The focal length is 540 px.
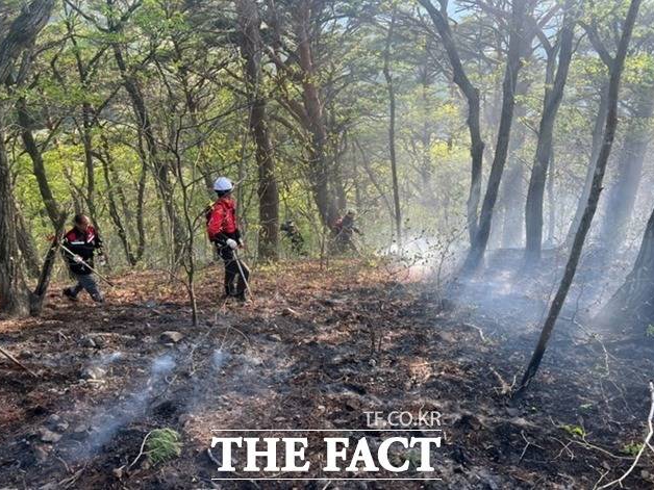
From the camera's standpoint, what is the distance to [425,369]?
19.4 ft

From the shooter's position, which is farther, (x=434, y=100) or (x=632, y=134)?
(x=434, y=100)

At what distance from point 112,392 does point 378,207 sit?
2007cm

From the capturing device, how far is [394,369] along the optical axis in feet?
19.4

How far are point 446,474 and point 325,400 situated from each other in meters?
1.40

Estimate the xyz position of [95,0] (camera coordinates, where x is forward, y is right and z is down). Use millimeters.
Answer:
(11928, -5137, -5426)

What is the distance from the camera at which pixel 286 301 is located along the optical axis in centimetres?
823

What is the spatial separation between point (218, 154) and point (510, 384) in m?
8.36

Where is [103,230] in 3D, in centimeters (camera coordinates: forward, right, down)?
(2256, -937, -61)

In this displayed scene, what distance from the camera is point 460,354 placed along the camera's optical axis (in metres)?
6.41

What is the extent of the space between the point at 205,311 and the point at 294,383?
240 cm

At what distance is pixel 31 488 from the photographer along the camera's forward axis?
3.68 meters

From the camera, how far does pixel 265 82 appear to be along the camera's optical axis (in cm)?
1189

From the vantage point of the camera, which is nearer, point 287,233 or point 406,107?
point 287,233

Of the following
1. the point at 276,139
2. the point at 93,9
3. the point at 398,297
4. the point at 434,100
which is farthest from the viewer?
the point at 434,100

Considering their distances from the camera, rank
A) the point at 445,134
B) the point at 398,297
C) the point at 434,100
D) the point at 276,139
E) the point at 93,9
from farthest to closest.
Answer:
the point at 445,134 → the point at 434,100 → the point at 276,139 → the point at 93,9 → the point at 398,297

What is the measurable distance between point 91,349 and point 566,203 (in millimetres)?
36329

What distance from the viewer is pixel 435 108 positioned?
23134 mm

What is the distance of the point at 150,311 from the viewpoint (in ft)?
24.0

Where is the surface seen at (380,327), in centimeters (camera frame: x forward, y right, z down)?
(726, 72, 111)

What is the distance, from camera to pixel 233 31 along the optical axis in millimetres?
11074

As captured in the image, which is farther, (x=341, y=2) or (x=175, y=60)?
(x=341, y=2)

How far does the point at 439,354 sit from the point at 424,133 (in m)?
22.1
